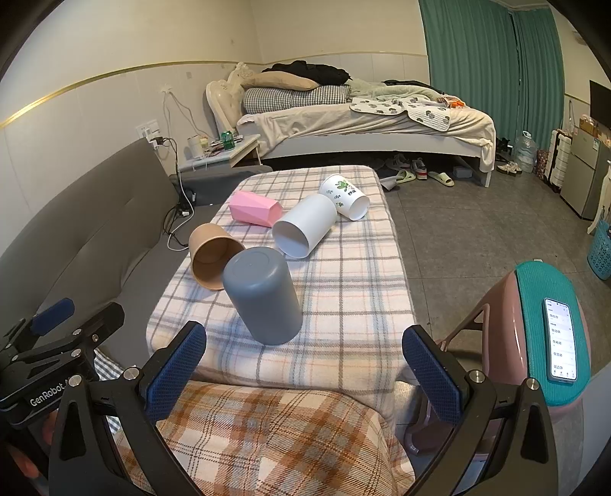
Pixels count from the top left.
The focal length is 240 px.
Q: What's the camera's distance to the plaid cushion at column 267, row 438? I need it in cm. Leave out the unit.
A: 15.4
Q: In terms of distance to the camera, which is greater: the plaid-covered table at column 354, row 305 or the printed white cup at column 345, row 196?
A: printed white cup
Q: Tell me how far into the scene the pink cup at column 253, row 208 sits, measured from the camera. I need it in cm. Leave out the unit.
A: 43.8
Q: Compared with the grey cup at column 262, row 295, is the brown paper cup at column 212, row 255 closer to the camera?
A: no
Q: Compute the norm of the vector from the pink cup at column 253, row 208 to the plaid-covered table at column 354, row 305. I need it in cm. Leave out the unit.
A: 26.8
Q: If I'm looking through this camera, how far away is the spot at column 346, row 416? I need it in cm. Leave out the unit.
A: 18.1
